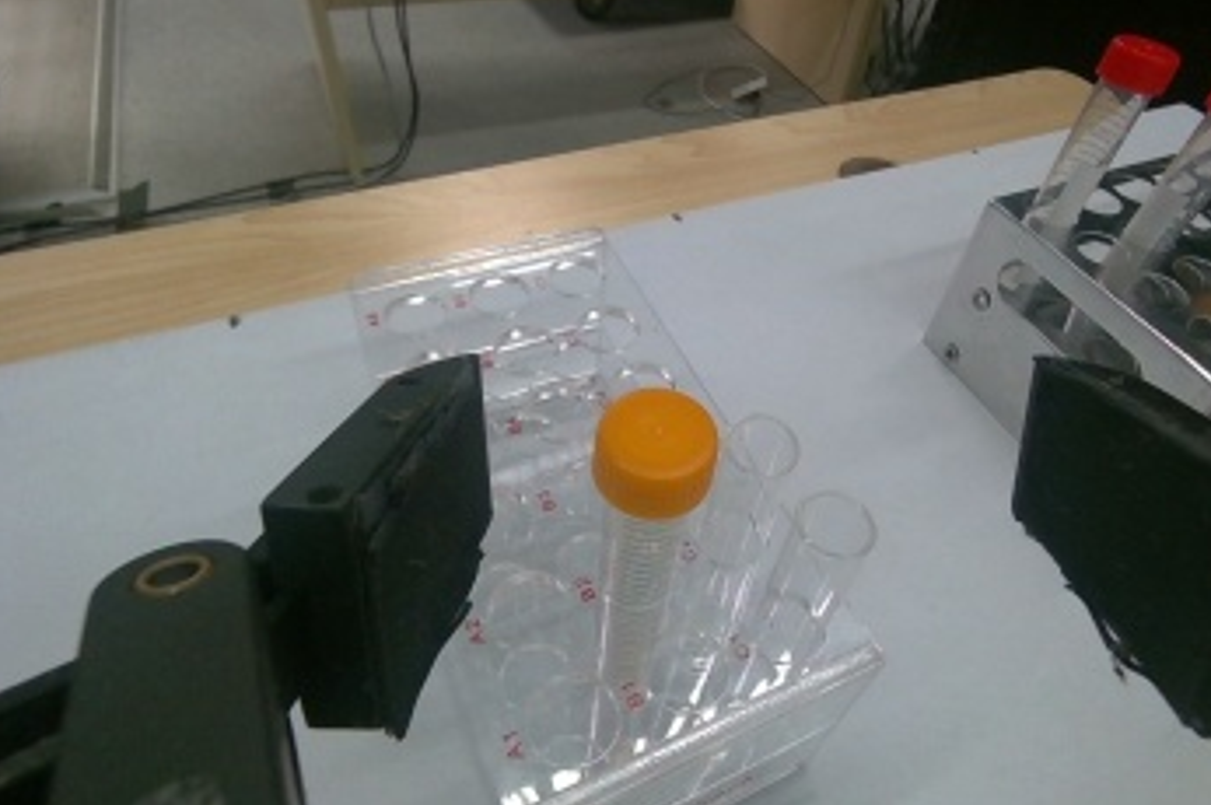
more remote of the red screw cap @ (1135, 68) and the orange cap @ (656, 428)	red screw cap
